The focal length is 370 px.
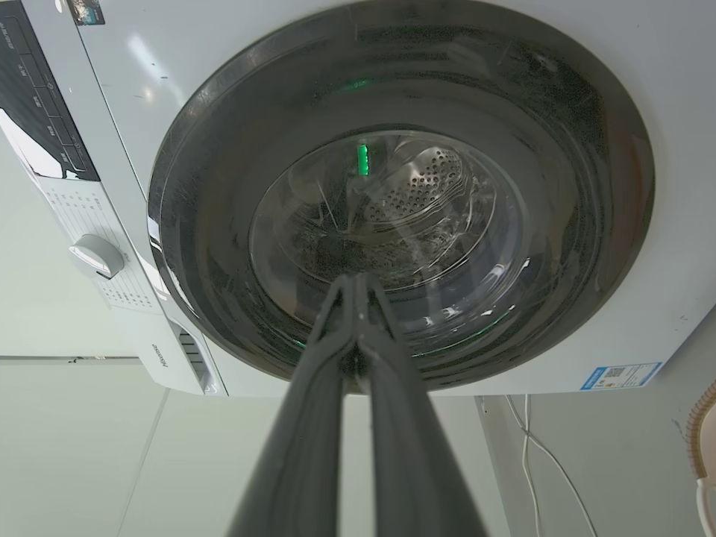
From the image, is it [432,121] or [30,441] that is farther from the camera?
[30,441]

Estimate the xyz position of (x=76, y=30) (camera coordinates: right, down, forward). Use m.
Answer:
(-0.223, -0.188, 0.273)

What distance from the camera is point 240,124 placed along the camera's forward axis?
0.28 metres

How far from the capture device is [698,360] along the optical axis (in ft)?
1.83

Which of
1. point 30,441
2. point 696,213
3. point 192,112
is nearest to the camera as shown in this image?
point 192,112

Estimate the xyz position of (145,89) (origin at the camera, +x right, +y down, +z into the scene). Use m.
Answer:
(-0.180, -0.151, 0.299)

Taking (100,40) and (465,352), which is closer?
(100,40)

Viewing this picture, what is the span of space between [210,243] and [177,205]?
0.177 ft

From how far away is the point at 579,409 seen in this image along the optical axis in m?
0.88

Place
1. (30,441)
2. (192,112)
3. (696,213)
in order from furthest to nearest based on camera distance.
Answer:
(30,441) > (696,213) > (192,112)

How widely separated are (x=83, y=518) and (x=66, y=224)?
1135 millimetres

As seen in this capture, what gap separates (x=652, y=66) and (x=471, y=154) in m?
0.16

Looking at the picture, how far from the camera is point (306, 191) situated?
0.38 metres

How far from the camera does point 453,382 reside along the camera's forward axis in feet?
1.75

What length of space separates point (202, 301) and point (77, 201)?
0.17m

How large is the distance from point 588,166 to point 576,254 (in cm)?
10.2

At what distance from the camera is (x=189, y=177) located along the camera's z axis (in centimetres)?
31.2

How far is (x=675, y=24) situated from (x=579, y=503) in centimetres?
102.1

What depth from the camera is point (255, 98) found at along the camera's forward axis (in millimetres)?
270

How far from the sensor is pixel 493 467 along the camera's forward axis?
1.35m

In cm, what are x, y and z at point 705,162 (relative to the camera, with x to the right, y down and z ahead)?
(35.5, -10.9, 36.4)

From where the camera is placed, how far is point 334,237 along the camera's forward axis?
17.77 inches
